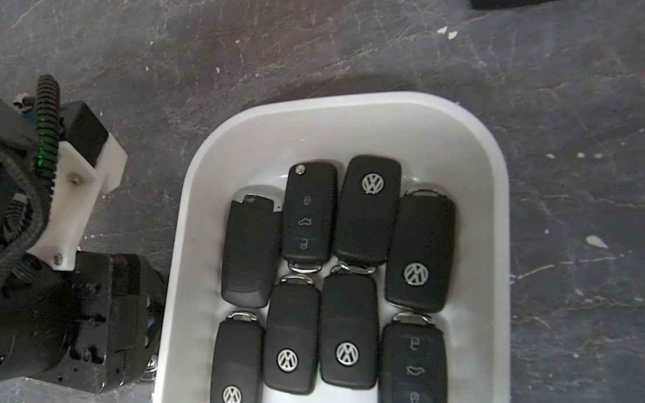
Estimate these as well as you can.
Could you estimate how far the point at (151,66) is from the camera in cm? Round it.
The point at (151,66) lies at roughly 34 centimetres from the camera.
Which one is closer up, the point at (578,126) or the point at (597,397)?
When the point at (578,126) and the point at (597,397) are compared by distance to the camera, the closer is the point at (597,397).
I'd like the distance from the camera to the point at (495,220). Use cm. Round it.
The point at (495,220) lies at roughly 20 centimetres from the camera.
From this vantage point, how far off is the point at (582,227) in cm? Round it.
Seen from the camera, the point at (582,227) lies at a depth of 26 centimetres.
